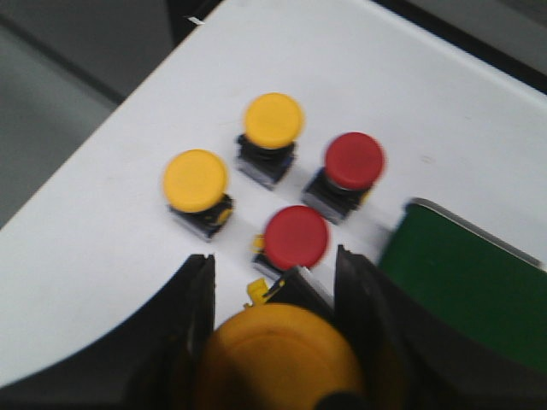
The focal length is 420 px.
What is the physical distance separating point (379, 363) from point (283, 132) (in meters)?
0.179

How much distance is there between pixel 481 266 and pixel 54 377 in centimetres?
22.8

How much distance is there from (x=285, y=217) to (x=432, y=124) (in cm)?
18.3

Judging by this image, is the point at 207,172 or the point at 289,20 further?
the point at 289,20

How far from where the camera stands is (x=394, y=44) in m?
0.376

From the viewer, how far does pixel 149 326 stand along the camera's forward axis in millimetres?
80

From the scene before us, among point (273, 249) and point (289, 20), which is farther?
point (289, 20)

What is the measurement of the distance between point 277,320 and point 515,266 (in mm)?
194

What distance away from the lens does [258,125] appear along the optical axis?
0.827ft

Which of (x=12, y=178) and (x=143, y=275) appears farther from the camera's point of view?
(x=12, y=178)

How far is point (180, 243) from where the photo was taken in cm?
29.8

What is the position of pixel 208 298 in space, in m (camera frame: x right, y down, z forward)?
(-0.018, 0.030, 0.112)

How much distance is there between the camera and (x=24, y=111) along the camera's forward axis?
1123mm

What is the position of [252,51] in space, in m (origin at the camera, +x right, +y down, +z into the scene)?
(-0.019, -0.116, 0.363)

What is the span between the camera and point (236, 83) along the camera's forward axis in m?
0.350

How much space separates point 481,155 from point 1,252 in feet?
1.192

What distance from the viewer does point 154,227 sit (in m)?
0.301

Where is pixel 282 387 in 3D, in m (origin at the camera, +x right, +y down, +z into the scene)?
(0.002, 0.043, 0.090)

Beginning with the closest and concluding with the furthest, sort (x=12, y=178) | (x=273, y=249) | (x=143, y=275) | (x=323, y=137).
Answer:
1. (x=273, y=249)
2. (x=143, y=275)
3. (x=323, y=137)
4. (x=12, y=178)

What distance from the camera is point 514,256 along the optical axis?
238 millimetres

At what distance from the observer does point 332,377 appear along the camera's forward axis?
9.0cm

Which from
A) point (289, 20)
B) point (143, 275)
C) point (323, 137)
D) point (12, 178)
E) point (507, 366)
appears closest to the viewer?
point (507, 366)

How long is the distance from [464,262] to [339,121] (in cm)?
15.3
